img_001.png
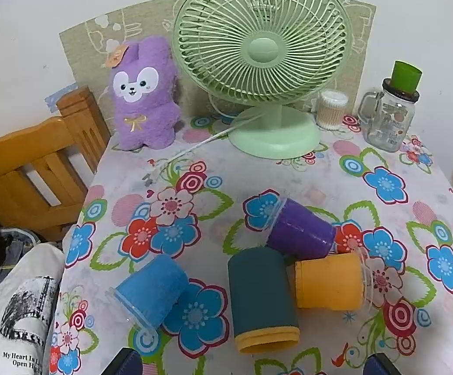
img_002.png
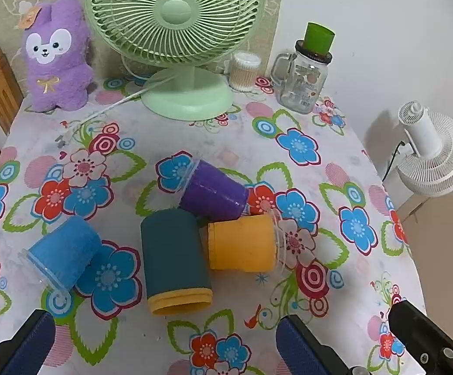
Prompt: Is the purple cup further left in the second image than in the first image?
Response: yes

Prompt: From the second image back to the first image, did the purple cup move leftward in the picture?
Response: no

